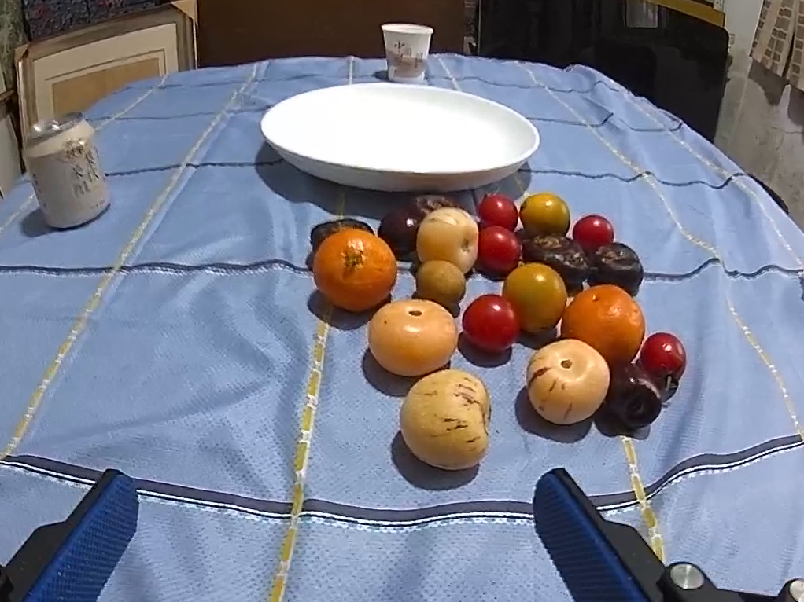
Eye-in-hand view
nearer of the small white paper cup at (407, 51) and the peach-coloured smooth round fruit at (412, 338) - the peach-coloured smooth round fruit
farther one between the pale yellow speckled round fruit at (445, 417) and the bright orange citrus at (356, 271) - the bright orange citrus
the pale yellow speckled round fruit at (445, 417) grasp width - 3.6 centimeters
